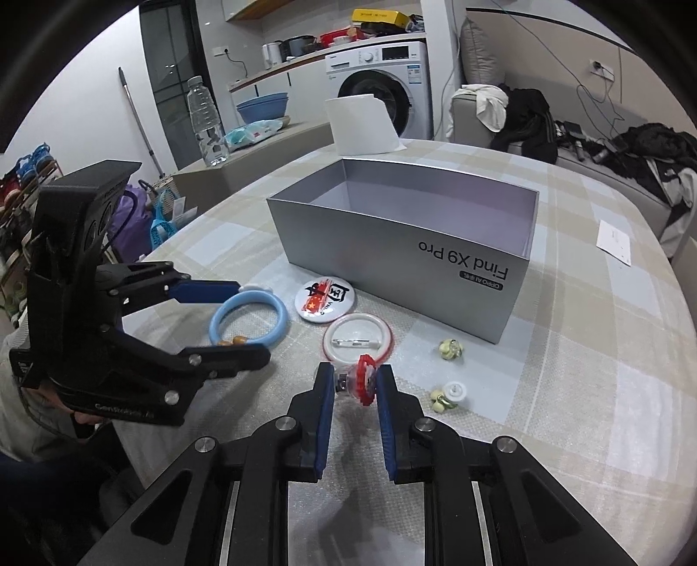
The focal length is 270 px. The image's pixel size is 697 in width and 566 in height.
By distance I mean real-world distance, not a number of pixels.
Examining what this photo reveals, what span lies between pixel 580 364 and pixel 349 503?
157mm

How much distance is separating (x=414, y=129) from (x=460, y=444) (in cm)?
149.9

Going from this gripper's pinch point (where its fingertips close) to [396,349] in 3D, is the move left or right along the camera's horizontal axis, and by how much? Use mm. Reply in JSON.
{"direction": "right", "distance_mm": 22}

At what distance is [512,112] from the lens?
2.620 feet

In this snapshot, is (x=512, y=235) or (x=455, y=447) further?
(x=512, y=235)

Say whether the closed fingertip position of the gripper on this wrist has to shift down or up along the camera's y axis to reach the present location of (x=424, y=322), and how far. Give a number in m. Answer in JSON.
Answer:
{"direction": "up", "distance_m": 0.024}

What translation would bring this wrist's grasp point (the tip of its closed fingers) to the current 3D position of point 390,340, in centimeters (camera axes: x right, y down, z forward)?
(1.9, -1.4, 3.0)

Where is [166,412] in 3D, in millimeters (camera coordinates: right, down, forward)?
(-92, 53, 98)

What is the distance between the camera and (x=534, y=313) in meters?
0.157

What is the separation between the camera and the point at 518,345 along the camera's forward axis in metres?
0.143

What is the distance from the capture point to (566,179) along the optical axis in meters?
0.322

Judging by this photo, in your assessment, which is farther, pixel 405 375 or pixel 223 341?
pixel 223 341

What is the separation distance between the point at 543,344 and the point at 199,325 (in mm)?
251

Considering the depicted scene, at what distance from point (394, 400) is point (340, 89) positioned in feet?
5.410

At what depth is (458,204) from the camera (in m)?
0.199

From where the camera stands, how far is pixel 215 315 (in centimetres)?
18.3

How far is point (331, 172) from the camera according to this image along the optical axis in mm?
230

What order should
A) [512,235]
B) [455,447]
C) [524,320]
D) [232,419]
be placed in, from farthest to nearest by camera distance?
[512,235] > [524,320] > [232,419] > [455,447]

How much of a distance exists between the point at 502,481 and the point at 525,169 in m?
0.479

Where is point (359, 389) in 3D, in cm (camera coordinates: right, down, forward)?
(0.1, 3.7, 10.9)

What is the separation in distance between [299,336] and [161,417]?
10.1 cm

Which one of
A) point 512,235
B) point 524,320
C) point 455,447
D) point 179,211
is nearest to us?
point 455,447

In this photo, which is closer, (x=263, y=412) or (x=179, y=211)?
(x=263, y=412)

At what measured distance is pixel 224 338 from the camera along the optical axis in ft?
0.584

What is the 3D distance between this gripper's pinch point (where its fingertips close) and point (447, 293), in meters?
0.066

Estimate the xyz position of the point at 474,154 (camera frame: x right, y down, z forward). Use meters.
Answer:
(0.219, -0.274, 0.409)

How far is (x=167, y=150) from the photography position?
3.483 ft
